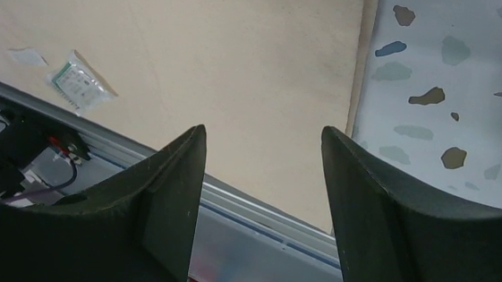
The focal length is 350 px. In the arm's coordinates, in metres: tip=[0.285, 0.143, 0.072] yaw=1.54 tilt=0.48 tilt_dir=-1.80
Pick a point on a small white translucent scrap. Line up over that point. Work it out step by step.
Small white translucent scrap: pixel (28, 56)
Spot straight below the gripper: (314, 55)
Gap right in the picture ≈ -0.327 m
Gap up in the picture ≈ -0.127 m
Picture right, in the arm's axes = (cos(yaw), sin(yaw)) = (cos(1.54), sin(1.54)) = (0.031, 1.000)
Picture up, in the arm's axes = (-sin(yaw), cos(yaw)) = (-1.000, 0.031)
Move = gap right * picture right + gap up * picture up = -0.327 * (0.031, 1.000) + (-0.127) * (-1.000, 0.031) = (0.117, -0.331) m
Target = tip + move = (0.285, 0.143) + (0.117, -0.331) = (0.402, -0.188) m
Length of the move = sqrt(0.117^2 + (-0.331)^2) = 0.351 m
Lined up before moving (within 0.02 m)? 0.351 >= 0.02, so no
